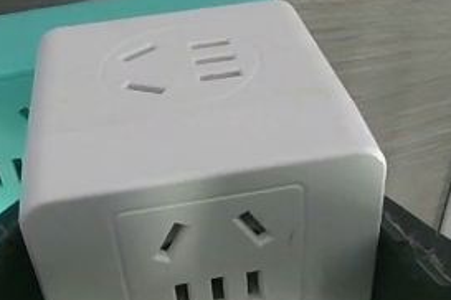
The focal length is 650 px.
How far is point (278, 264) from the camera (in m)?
0.111
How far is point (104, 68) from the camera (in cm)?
12.4
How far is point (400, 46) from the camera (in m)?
0.344
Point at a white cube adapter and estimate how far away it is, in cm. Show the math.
Location: (202, 196)
Endpoints: (24, 234), (384, 164)
Apparent size = sqrt((384 - 24)^2 + (234 - 164)^2) = 367 px
True size: about 5.7 cm
Distance from the camera = focal length * true size / apparent size = 650 * 5.7 / 367 = 10.1 cm
